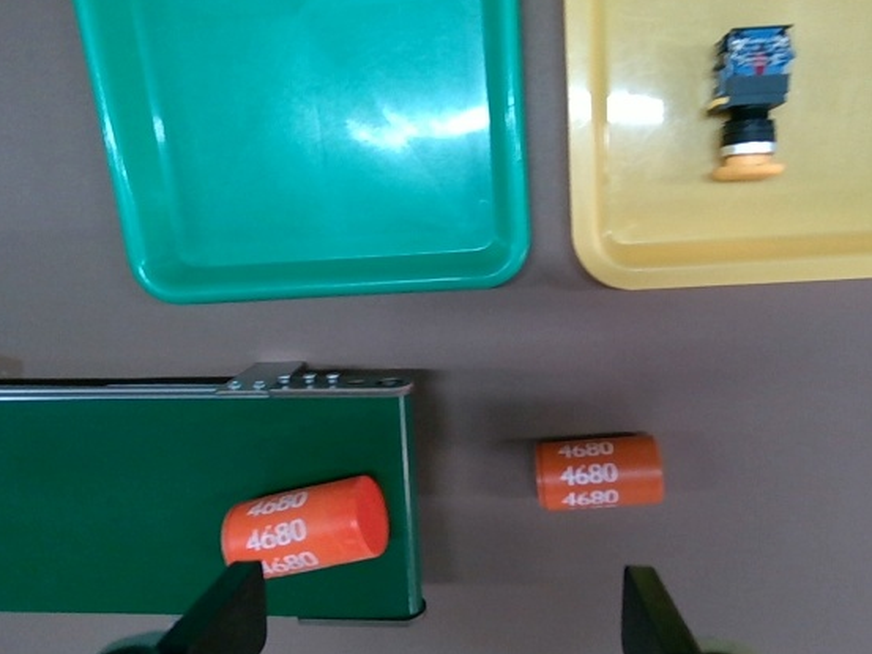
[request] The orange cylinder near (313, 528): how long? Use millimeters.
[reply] 93 mm.
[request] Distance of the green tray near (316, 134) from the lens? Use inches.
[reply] 14.9 in.
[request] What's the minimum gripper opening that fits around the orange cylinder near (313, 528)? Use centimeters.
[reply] 4.5 cm.
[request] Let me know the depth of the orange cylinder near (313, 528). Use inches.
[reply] 13.3 in.
